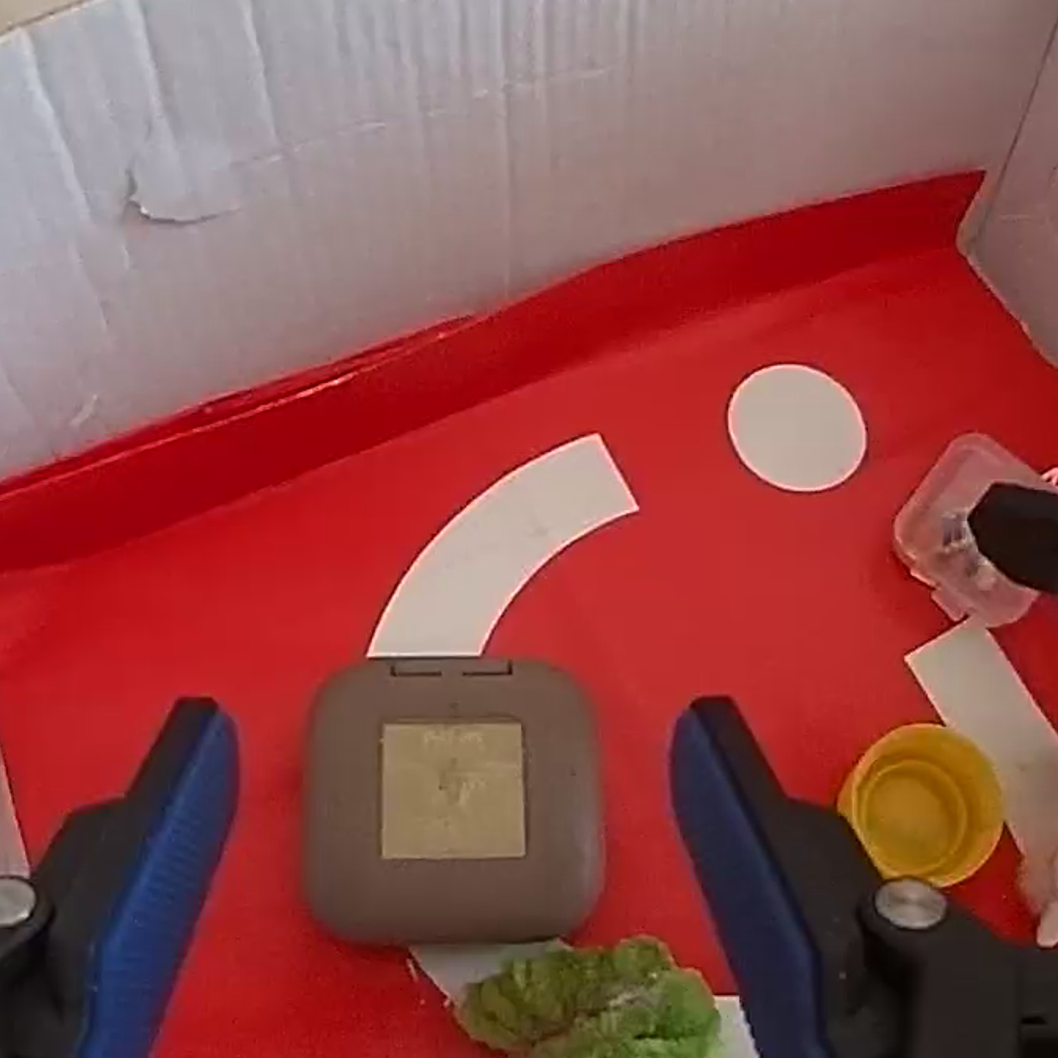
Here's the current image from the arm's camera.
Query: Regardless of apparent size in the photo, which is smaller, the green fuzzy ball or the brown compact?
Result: The green fuzzy ball
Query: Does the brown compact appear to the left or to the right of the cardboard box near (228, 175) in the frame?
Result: Right
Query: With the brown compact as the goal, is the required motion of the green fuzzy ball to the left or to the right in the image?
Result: Left
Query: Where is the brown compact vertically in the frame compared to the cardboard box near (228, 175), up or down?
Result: Down
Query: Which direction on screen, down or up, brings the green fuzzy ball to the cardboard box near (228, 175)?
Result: Up
